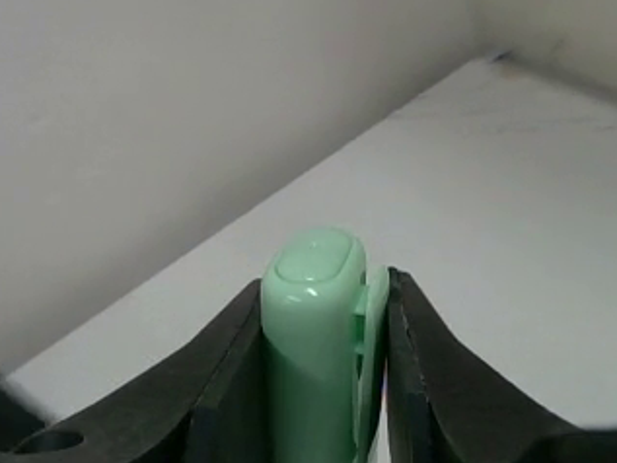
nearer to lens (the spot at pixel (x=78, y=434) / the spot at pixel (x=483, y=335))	spot at pixel (x=78, y=434)
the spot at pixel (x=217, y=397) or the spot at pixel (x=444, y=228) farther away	spot at pixel (x=444, y=228)
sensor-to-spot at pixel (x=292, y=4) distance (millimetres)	729
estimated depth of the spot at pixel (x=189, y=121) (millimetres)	721
